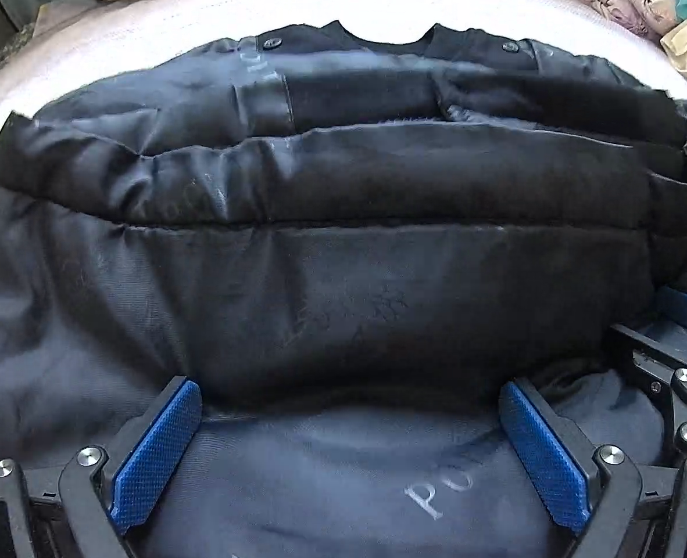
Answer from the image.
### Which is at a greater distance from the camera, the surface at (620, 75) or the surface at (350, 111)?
surface at (620, 75)

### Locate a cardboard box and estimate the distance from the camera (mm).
not visible

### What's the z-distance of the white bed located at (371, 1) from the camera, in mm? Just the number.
347

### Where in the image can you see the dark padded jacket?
(336, 245)

